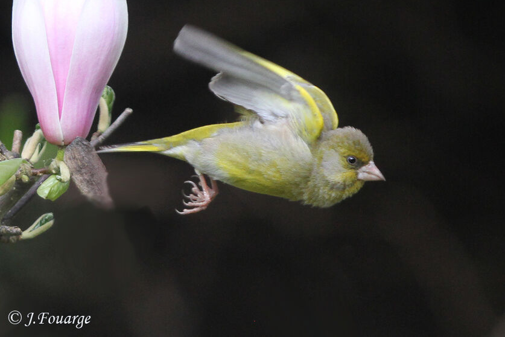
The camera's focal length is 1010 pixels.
Let me know the depth of the greenfinch. I need it in m.
Answer:
0.551 m.
